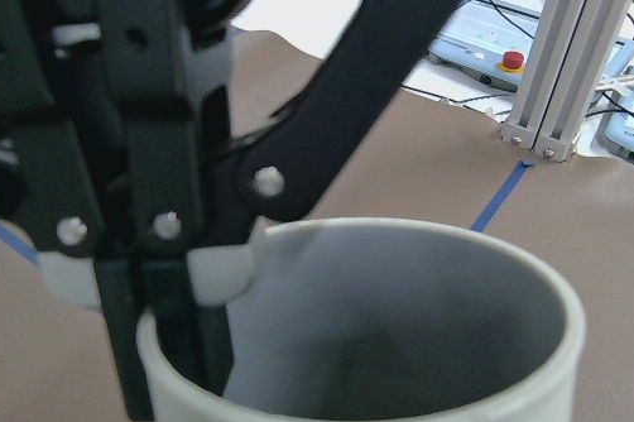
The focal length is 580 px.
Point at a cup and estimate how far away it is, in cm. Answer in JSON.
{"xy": [406, 350], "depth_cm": 16.0}
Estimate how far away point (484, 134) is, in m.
0.60
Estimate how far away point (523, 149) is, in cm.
57.6
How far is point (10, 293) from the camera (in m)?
0.44
